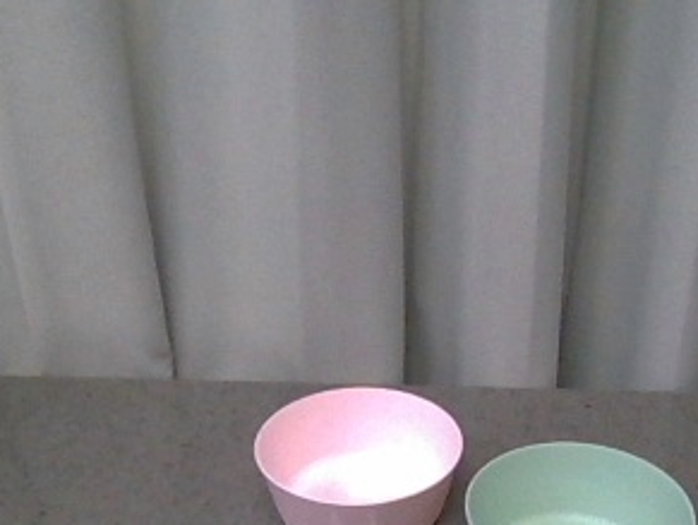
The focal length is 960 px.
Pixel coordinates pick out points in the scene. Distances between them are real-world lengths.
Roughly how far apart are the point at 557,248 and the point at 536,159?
6.8 cm

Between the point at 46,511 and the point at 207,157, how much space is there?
248mm

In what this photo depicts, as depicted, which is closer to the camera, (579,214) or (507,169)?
(507,169)

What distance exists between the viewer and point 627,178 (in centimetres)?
65.5

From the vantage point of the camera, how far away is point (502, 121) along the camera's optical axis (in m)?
0.62

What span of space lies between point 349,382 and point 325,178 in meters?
0.16

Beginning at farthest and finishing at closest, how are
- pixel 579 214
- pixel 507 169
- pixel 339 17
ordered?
pixel 579 214, pixel 507 169, pixel 339 17

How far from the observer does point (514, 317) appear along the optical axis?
67.3 centimetres

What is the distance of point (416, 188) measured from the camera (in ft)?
2.19

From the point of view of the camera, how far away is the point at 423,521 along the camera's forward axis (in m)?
0.52

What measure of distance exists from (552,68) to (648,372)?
0.24 m

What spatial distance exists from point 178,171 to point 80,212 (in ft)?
0.23

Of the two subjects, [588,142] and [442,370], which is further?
[442,370]

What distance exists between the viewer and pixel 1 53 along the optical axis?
0.60 m

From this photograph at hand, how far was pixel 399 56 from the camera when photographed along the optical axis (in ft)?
2.03

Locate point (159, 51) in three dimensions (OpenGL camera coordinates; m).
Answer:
(-0.117, 0.130, -0.627)

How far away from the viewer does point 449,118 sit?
2.092ft

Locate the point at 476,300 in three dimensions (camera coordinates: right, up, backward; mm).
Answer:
(90, -28, -677)

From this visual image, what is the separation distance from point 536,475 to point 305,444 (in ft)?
0.48

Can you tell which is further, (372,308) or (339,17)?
(372,308)

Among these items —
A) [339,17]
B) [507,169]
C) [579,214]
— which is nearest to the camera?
[339,17]

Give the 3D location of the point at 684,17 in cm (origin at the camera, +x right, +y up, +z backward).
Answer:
(20.8, 15.0, -60.0)

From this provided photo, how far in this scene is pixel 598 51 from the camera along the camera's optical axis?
0.63 m
